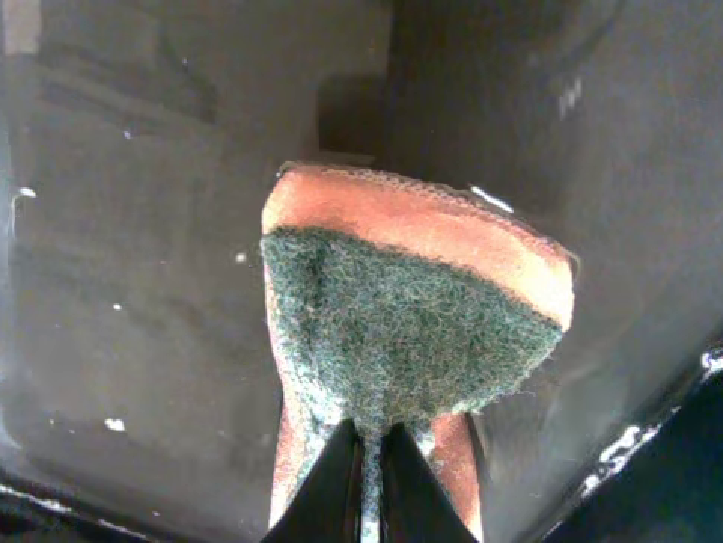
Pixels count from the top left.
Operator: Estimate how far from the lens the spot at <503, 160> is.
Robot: Depth: 3 inches.
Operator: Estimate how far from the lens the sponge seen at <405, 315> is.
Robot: Depth: 3 inches.
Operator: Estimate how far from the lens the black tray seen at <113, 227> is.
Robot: Depth: 4 inches.
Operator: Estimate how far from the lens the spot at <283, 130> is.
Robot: Depth: 3 inches.
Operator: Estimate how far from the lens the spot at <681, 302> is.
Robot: Depth: 4 inches.
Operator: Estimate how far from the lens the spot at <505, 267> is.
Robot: Depth: 3 inches.
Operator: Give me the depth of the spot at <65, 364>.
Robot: 5 inches.
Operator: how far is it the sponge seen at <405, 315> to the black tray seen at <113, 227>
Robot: It comes to 3 inches.
